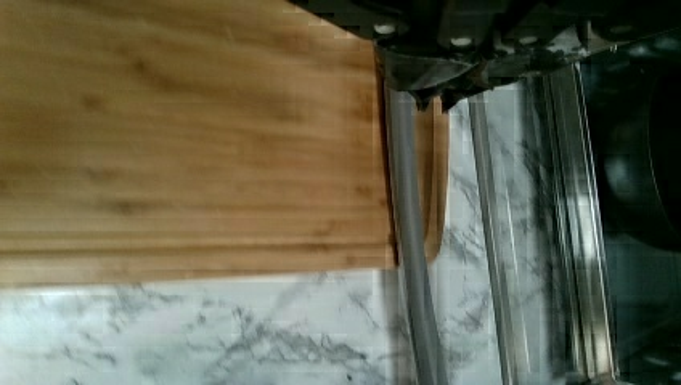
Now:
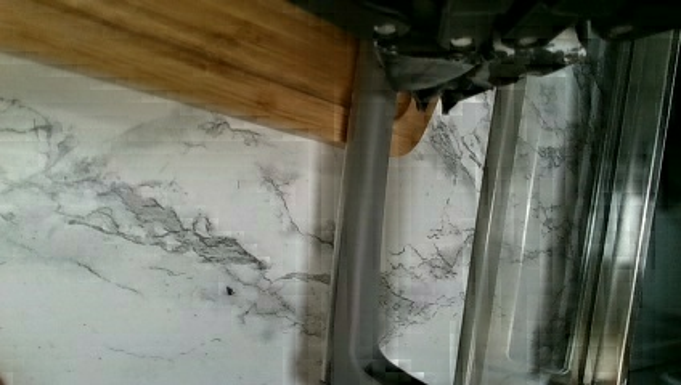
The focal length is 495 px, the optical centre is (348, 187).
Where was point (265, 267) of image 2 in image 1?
[365, 356]
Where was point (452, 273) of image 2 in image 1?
[480, 325]
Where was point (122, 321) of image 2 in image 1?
out of view
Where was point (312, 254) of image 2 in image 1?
[390, 339]
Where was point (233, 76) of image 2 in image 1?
[331, 251]
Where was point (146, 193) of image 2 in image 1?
[294, 331]
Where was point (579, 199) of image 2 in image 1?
[551, 248]
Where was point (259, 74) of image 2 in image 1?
[343, 245]
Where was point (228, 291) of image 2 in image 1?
[348, 378]
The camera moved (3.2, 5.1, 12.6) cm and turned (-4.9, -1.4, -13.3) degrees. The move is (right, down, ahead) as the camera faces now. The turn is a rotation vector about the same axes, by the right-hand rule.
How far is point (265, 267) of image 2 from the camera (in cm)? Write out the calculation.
Match in image 1: (365, 356)
Lens distortion: small
Corrected for the turn = (365, 356) rotated by (4.9, 1.4, 13.3) degrees = (343, 311)
Disparity in x = 343 - 265 = 78 px
Pixels from centre = 343 - 348 = -5 px
Depth = (focal length * move right - pixels from centre * move ahead) / disparity = (495 * 3.2 - (-5) * 12.6) / 78 = (1584 - (-63)) / 78 = 1647 / 78 = 21.1 cm
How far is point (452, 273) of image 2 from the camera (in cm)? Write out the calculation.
Match in image 1: (480, 325)
Lens distortion: small
Corrected for the turn = (480, 325) rotated by (4.9, 1.4, 13.3) degrees = (460, 309)
Disparity in y = 309 - 273 = 36 px
Pixels from centre = 309 - 187 = 122 px
Depth = (focal length * move down - pixels from centre * move ahead) / disparity = (495 * 5.1 - 122 * 12.6) / 36 = (2524.5 - 1537.2) / 36 = 987.3 / 36 = 27.4 cm
